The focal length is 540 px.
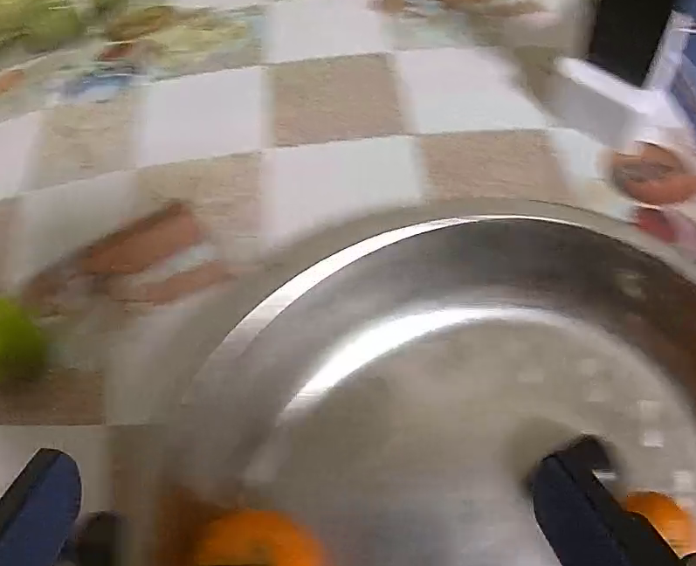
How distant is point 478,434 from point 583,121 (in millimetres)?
153

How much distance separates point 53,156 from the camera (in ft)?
0.813

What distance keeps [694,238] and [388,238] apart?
5.71 inches

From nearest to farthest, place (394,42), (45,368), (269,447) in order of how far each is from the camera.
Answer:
(269,447) < (45,368) < (394,42)

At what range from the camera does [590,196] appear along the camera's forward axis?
0.708 feet

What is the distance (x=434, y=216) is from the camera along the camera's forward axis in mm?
177

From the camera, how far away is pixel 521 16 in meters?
0.274

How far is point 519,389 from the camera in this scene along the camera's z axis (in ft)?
0.591

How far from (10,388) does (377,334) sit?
0.511 ft

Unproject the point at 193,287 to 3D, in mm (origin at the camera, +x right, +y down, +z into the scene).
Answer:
(-61, 2, 207)

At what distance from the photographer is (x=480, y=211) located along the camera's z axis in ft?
0.578

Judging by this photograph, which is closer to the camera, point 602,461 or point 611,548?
point 611,548

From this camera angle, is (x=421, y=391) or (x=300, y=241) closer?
(x=421, y=391)

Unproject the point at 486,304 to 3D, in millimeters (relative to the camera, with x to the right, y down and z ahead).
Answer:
(50, 8, 190)

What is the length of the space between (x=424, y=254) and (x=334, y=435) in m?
0.068

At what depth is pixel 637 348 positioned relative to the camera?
17.8 cm

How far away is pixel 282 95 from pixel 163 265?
0.104m

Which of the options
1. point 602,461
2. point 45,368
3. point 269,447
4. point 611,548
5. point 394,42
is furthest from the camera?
point 394,42

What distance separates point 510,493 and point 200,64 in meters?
0.255

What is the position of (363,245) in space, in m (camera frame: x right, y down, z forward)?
(0.005, -0.012, 0.173)

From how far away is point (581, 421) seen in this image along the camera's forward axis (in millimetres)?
173

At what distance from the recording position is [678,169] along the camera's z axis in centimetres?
22.0

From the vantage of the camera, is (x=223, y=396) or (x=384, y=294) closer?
(x=223, y=396)
